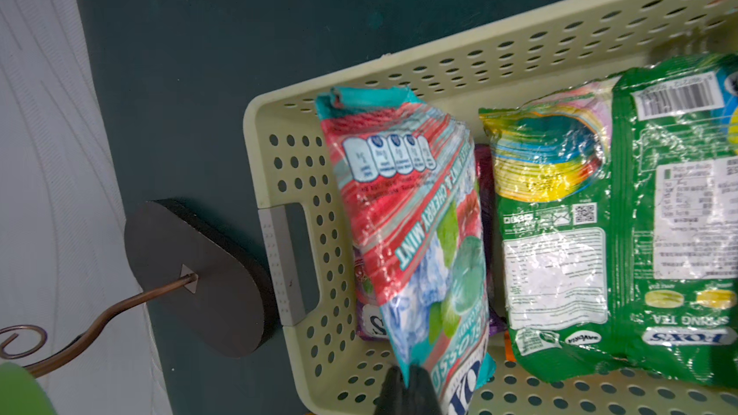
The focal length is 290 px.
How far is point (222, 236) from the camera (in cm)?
31.7
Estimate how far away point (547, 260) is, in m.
0.174
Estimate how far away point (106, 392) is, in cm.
36.2
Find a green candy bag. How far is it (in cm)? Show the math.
Pixel: (627, 161)
Opposite edges: (622, 72), (622, 367)
Size in pixels = 367 − 72 = 295 px
Real size ≈ 15.8 cm
Depth = focal length × real size / size in pixels = 290 × 15.8 / 295 = 15.5 cm
